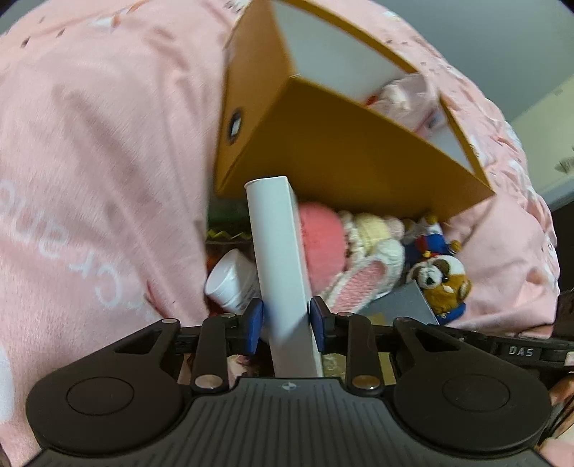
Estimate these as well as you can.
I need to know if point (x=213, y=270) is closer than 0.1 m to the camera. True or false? False.
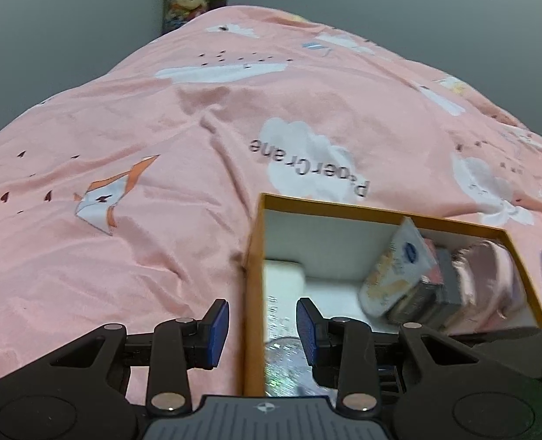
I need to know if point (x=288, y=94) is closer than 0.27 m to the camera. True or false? False.
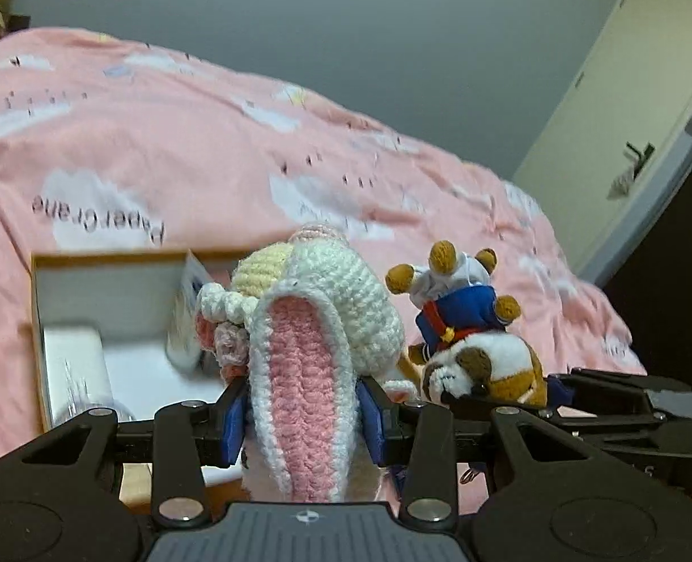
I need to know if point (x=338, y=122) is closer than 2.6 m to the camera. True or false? True.
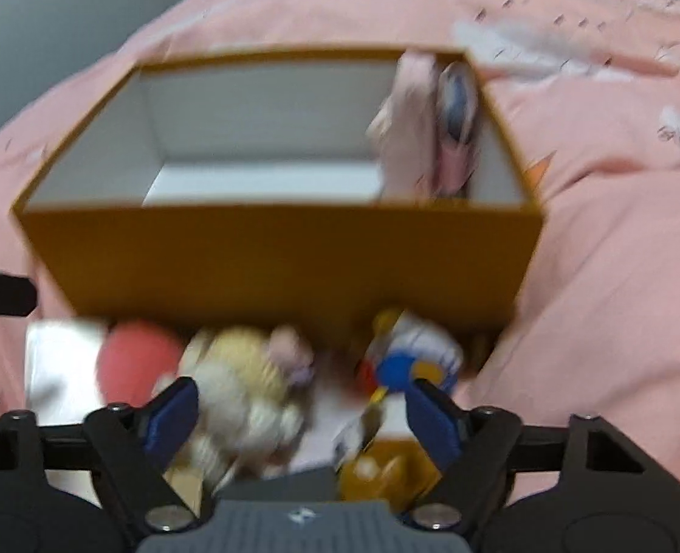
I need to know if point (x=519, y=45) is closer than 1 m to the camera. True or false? True.
